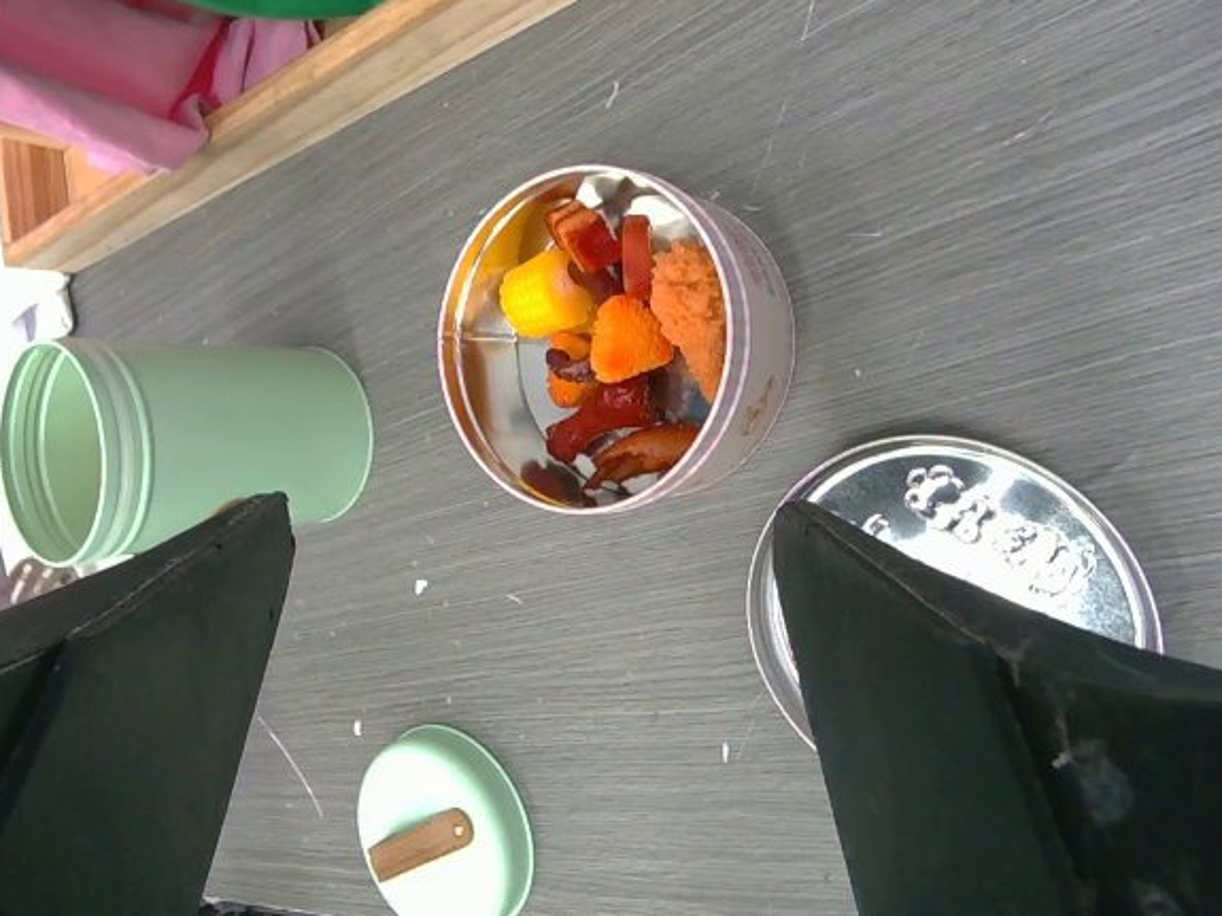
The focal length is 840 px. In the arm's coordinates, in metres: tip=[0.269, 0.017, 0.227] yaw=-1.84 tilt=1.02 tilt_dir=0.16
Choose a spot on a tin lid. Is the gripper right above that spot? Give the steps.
Tin lid: pixel (965, 506)
Spot straight below the gripper: (847, 466)
Offset right in the image ~ 0.042 m
Offset up in the image ~ -0.013 m
Image right, in the arm's axes = (cos(yaw), sin(yaw)) = (cos(-1.84), sin(-1.84)) = (-0.266, -0.964)
Image up, in the arm's axes = (-sin(yaw), cos(yaw)) = (0.964, -0.266)
Move = offset right * image right + offset up * image up = 0.042 * (-0.266, -0.964) + (-0.013) * (0.964, -0.266) = (-0.024, -0.037) m
Target = tip + move = (0.269, 0.017) + (-0.024, -0.037) = (0.245, -0.020) m
Length of the move = sqrt((-0.024)**2 + (-0.037)**2) = 0.044 m
Lined up (within 0.02 m)? 0.044 >= 0.02, so no
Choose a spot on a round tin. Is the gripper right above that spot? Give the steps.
Round tin: pixel (494, 372)
Spot straight below the gripper: (847, 466)
Offset right in the image ~ -0.150 m
Offset up in the image ~ 0.041 m
Image right, in the arm's axes = (cos(yaw), sin(yaw)) = (cos(-1.84), sin(-1.84)) = (-0.266, -0.964)
Image up, in the arm's axes = (-sin(yaw), cos(yaw)) = (0.964, -0.266)
Move = offset right * image right + offset up * image up = -0.150 * (-0.266, -0.964) + 0.041 * (0.964, -0.266) = (0.079, 0.134) m
Target = tip + move = (0.269, 0.017) + (0.079, 0.134) = (0.348, 0.151) m
Length of the move = sqrt(0.079**2 + 0.134**2) = 0.156 m
Lined up (within 0.02 m)? 0.156 >= 0.02, so no
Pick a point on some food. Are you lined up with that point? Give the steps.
Food: pixel (630, 347)
Spot straight below the gripper: (847, 466)
Offset right in the image ~ -0.073 m
Offset up in the image ~ 0.047 m
Image right, in the arm's axes = (cos(yaw), sin(yaw)) = (cos(-1.84), sin(-1.84)) = (-0.266, -0.964)
Image up, in the arm's axes = (-sin(yaw), cos(yaw)) = (0.964, -0.266)
Move = offset right * image right + offset up * image up = -0.073 * (-0.266, -0.964) + 0.047 * (0.964, -0.266) = (0.065, 0.058) m
Target = tip + move = (0.269, 0.017) + (0.065, 0.058) = (0.334, 0.075) m
Length of the move = sqrt(0.065**2 + 0.058**2) = 0.087 m
Lined up (within 0.02 m)? 0.087 >= 0.02, so no
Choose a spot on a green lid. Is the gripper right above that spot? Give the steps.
Green lid: pixel (436, 768)
Spot straight below the gripper: (847, 466)
Offset right in the image ~ -0.204 m
Offset up in the image ~ -0.161 m
Image right, in the arm's axes = (cos(yaw), sin(yaw)) = (cos(-1.84), sin(-1.84)) = (-0.266, -0.964)
Image up, in the arm's axes = (-sin(yaw), cos(yaw)) = (0.964, -0.266)
Move = offset right * image right + offset up * image up = -0.204 * (-0.266, -0.964) + (-0.161) * (0.964, -0.266) = (-0.101, 0.239) m
Target = tip + move = (0.269, 0.017) + (-0.101, 0.239) = (0.168, 0.256) m
Length of the move = sqrt((-0.101)**2 + 0.239**2) = 0.259 m
Lined up (within 0.02 m)? 0.259 >= 0.02, so no
